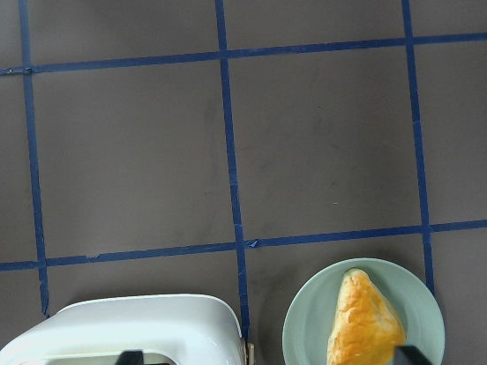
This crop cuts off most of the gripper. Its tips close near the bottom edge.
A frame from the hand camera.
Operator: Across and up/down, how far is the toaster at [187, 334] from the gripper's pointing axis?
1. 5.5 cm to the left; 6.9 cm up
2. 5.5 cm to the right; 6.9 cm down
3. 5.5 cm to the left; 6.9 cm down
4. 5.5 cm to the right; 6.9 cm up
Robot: 3.
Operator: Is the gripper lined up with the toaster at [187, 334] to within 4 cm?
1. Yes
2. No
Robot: 2.
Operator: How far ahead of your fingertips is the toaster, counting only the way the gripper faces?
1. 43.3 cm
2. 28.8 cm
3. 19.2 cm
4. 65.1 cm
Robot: 3.
